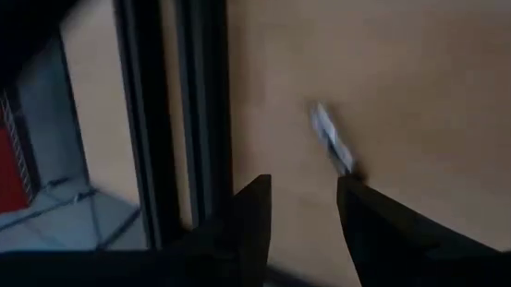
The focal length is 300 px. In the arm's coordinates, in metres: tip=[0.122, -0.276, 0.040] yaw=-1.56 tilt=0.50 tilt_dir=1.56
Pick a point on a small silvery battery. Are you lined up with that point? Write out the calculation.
Small silvery battery: pixel (334, 142)
Where the gripper would land: (344, 143)
Offset right in the image ≈ -0.005 m
Offset up in the image ≈ -0.001 m
Image right, in the arm's axes = (cos(yaw), sin(yaw)) = (cos(-1.56), sin(-1.56)) = (0.011, -1.000)
Image up, in the arm's axes = (-sin(yaw), cos(yaw)) = (1.000, 0.011)
Move = offset right × image right + offset up × image up = -0.005 × (0.011, -1.000) + (-0.001) × (1.000, 0.011) = (-0.001, 0.005) m
Goal = tip + move = (0.122, -0.276) + (-0.001, 0.005) = (0.121, -0.271) m
Length of the move = √((-0.001)² + 0.005²) = 0.005 m
Lined up (within 0.02 m)? 0.005 < 0.02, so yes
